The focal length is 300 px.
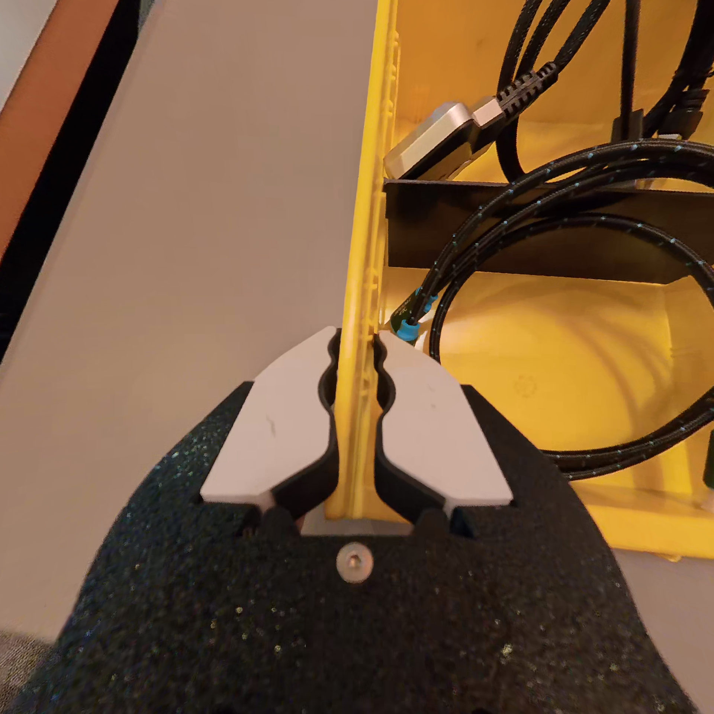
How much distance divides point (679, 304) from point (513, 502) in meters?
0.22

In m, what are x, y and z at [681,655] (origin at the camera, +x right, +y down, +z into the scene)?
(0.170, 0.156, 0.157)

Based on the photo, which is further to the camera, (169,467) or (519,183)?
(519,183)

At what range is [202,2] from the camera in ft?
0.91

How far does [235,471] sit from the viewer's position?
2.66 inches

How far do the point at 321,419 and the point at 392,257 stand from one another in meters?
0.15

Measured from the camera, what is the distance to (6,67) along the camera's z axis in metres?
0.21

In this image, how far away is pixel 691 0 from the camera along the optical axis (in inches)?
6.68

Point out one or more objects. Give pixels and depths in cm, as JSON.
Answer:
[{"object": "black divider", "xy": [418, 228], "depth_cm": 17.0}, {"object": "yellow bin", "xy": [363, 270], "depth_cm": 12.3}, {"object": "blue-collared plug", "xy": [407, 328], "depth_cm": 16.8}, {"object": "light grey table", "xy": [193, 270], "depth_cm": 22.0}, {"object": "silver plug", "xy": [488, 112], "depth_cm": 14.2}, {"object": "silver switch box", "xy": [433, 141], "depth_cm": 14.7}]

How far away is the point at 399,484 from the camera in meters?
0.07

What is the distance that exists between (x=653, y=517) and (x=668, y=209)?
0.14 m

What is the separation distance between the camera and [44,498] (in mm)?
189

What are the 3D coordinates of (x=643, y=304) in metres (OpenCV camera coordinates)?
(0.187, -0.034, 0.196)

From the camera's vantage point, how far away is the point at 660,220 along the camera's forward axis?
0.15 m

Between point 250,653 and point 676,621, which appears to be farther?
point 676,621

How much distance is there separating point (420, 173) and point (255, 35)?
9.99 inches

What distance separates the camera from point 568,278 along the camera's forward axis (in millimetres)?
203
